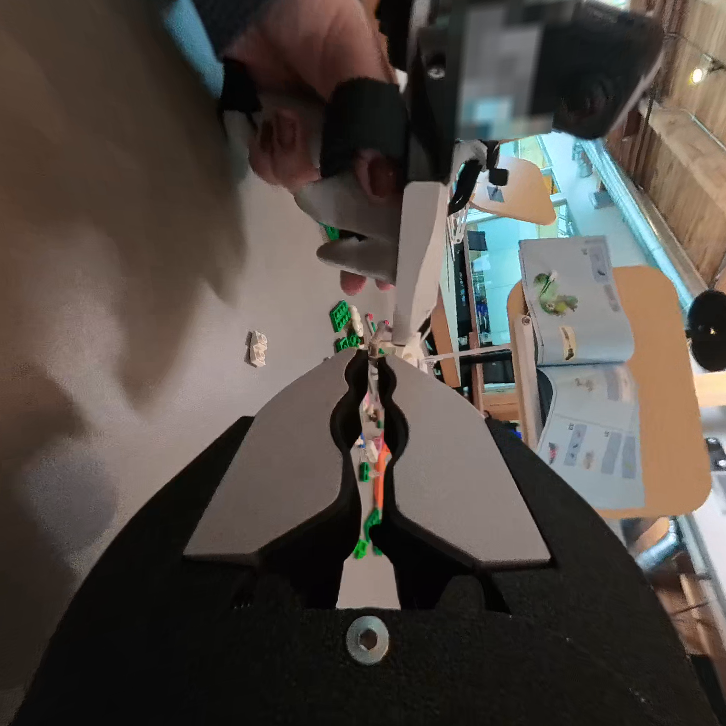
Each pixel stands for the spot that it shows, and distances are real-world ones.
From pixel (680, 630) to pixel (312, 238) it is 522.7cm.
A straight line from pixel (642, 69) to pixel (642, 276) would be 46.4cm long.
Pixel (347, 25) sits 15.4cm from the camera.
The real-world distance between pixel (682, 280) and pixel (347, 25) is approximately 470.4cm.
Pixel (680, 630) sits 341.3cm from the camera.
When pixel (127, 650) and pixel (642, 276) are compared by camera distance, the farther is pixel (642, 276).
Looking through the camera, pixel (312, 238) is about 27.8cm away.
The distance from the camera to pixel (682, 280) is 359.9cm.
